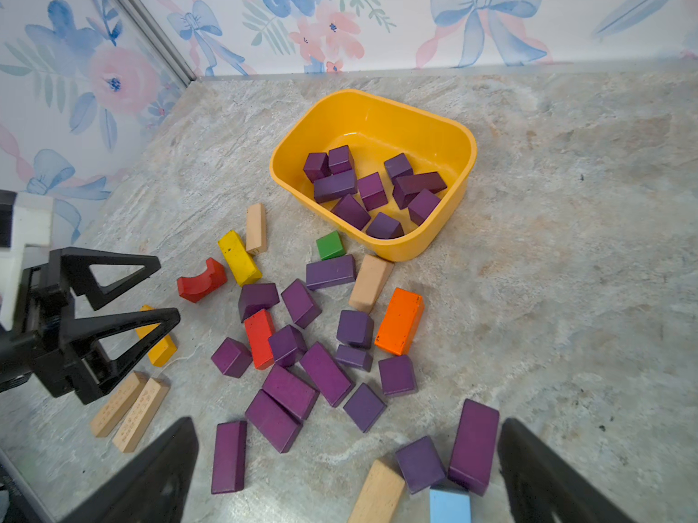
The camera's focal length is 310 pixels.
Would the hand remain short of the yellow block seen at (x=238, y=258) following a 10 cm forward move along its axis?
Yes.
Would the hand remain short of the purple cube seen at (x=421, y=465) following a 7.4 cm forward move along its axis?
Yes.
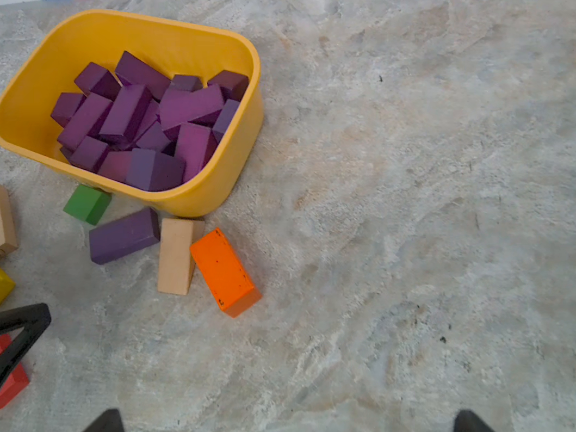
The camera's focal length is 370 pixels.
Would the hand remain short of the yellow storage bin seen at (x=179, y=47) following a 20 cm forward move along its axis?
Yes.
Would the hand remain short of the orange block seen at (x=234, y=290) following a 9.4 cm forward move along its axis?
Yes.
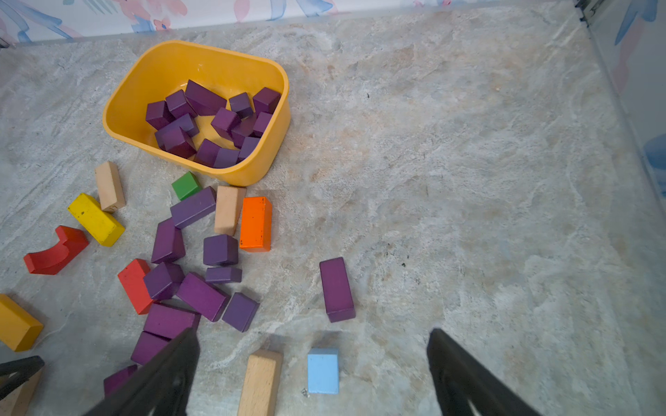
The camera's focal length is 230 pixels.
Would the hand remain short of the purple brick seen at (x=209, y=301) following a 35 cm forward move along its axis?
No.
Would the hand remain short of the light blue cube seen at (x=322, y=357) following a 4 cm forward move along its axis?
Yes.
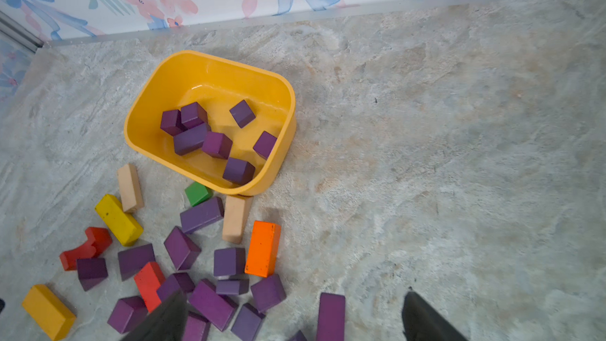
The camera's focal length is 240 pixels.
Would the hand remain short of the yellow storage bin seen at (x=194, y=76) following a 20 cm forward move along its axis?
Yes.
Would the hand remain short of the yellow block seen at (x=122, y=224) following a 60 cm forward move along its axis?
No.
